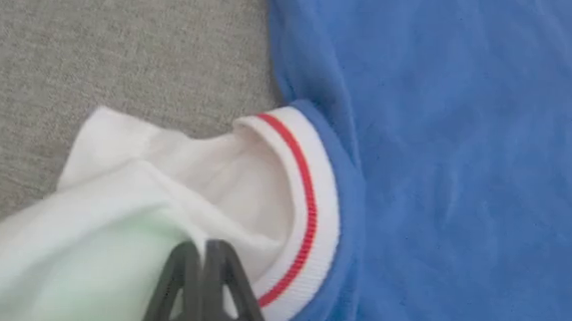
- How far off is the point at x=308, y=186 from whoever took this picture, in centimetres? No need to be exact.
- It's 13 centimetres away.
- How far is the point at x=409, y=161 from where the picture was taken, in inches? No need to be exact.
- Looks like 7 inches.
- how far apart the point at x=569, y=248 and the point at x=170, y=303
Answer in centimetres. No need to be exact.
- Approximately 16 centimetres.
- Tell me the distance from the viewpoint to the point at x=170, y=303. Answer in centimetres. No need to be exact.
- Depth: 8 centimetres.
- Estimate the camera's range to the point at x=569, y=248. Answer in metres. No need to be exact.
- Roughly 0.19 metres.
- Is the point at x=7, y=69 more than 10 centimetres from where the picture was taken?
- yes
